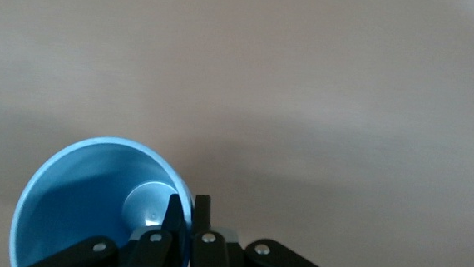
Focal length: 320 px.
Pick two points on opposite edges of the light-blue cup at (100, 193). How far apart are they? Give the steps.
Real size ≈ 7.9 cm
Edges: (14, 214), (178, 175)
Size in pixels = √((178 − 14)² + (214 − 175)²) = 169 px
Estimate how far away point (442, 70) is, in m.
0.33
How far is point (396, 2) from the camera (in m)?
0.32
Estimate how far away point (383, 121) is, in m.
0.32
